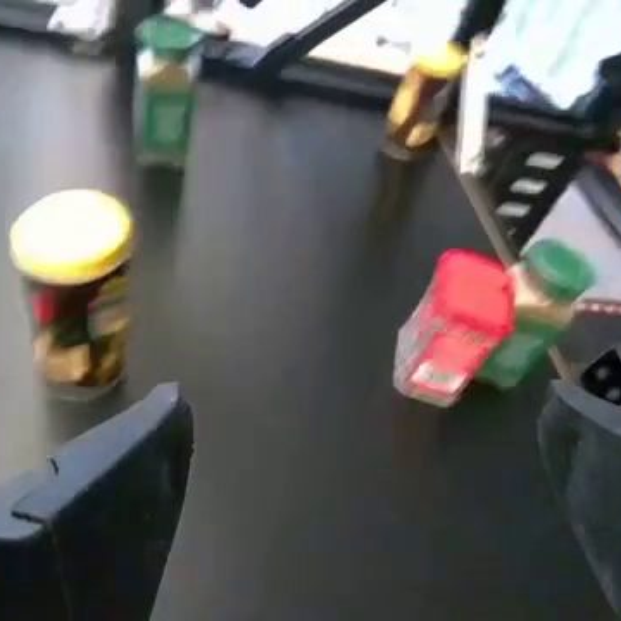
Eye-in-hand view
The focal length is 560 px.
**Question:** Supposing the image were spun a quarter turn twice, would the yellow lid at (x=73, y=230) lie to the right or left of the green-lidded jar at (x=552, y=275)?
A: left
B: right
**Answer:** B

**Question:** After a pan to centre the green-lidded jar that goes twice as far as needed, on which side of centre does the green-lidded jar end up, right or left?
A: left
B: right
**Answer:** A

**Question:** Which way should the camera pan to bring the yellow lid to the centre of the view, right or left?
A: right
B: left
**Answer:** B

